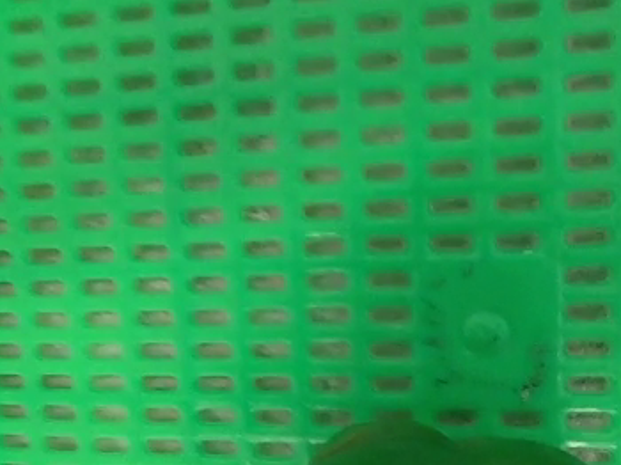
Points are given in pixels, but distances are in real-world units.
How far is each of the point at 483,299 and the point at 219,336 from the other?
5.1 centimetres

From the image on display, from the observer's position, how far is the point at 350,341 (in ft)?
0.430

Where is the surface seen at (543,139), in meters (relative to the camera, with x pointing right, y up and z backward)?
(0.040, 0.016, -0.122)

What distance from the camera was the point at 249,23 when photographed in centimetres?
13.2

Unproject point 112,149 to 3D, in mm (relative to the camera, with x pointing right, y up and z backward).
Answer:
(-39, 16, -138)

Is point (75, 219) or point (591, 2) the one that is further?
point (75, 219)

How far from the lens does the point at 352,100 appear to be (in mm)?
128

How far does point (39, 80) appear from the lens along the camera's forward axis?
141mm

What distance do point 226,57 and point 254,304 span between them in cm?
4.7

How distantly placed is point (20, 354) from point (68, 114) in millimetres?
52

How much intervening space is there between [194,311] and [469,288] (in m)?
0.053

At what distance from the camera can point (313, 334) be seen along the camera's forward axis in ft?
0.434

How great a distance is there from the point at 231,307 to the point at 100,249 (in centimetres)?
3.0

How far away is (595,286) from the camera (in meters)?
0.121

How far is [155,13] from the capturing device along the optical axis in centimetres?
13.5

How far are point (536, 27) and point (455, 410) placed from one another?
0.069 m

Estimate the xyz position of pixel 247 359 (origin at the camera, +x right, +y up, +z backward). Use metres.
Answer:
(-0.012, -0.025, -0.135)

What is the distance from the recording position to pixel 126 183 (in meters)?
0.139

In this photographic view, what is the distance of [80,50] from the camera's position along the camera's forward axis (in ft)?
0.455
